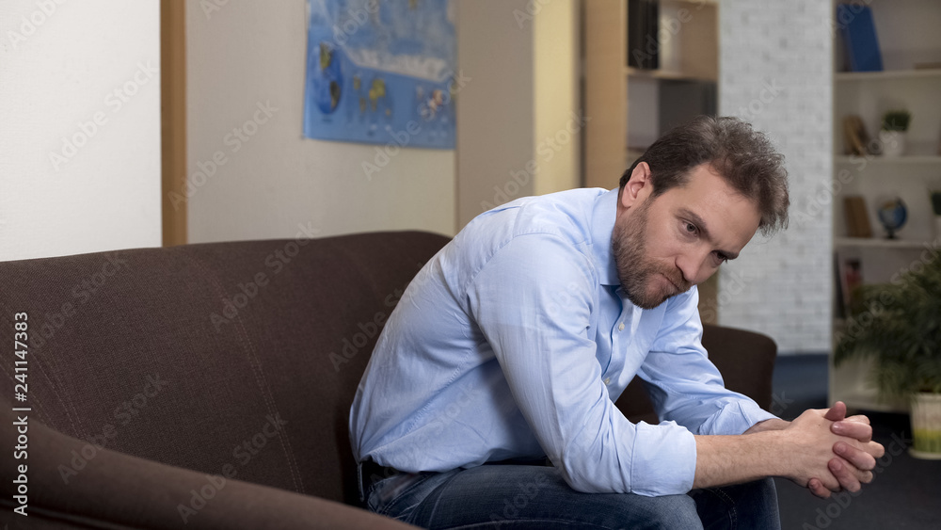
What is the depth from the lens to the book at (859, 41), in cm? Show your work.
Edge pixels: (851, 3), (866, 72)
True size across the view: about 32.6 cm
Size in pixels = sqrt((866 - 851)^2 + (72 - 3)^2) = 71 px
Focal length: about 850 px
Depth = focal length * true size / size in pixels = 850 * 32.6 / 71 = 390.3 cm
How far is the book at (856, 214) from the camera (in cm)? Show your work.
Edge pixels: (854, 195), (861, 238)
True size across the view: about 20.3 cm
Size in pixels = sqrt((861 - 854)^2 + (238 - 195)^2) = 44 px
Depth = focal length * true size / size in pixels = 850 * 20.3 / 44 = 392.2 cm
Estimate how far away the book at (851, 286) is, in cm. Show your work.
Edge pixels: (847, 257), (855, 313)
True size across the view: about 26.7 cm
Size in pixels = sqrt((855 - 847)^2 + (313 - 257)^2) = 57 px
Depth = focal length * true size / size in pixels = 850 * 26.7 / 57 = 398.2 cm
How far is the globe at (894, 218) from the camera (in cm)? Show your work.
Edge pixels: (892, 197), (892, 239)
True size across the view: about 19.3 cm
Size in pixels = 239 - 197 = 42 px
Depth = focal length * true size / size in pixels = 850 * 19.3 / 42 = 390.6 cm
